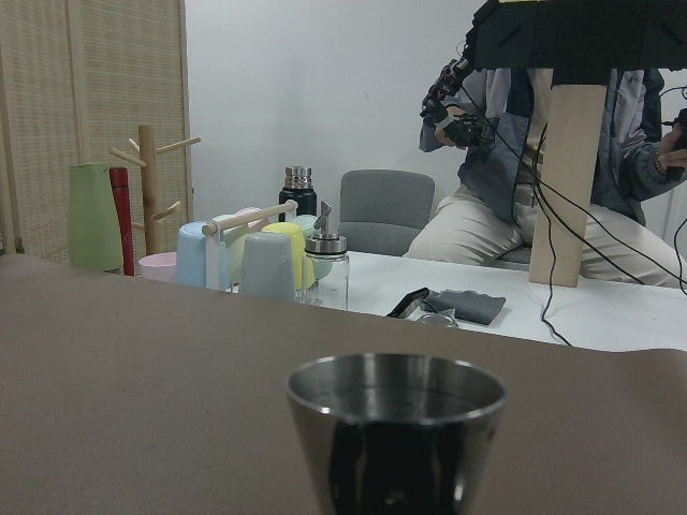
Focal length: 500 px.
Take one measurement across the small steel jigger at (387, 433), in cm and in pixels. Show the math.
Actual size ≈ 8.7 cm
Edges: (301, 433), (494, 433)
Size in the image = 494 − 301 = 193 px
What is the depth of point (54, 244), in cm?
140.0
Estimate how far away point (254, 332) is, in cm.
47.3
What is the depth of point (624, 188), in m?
1.33
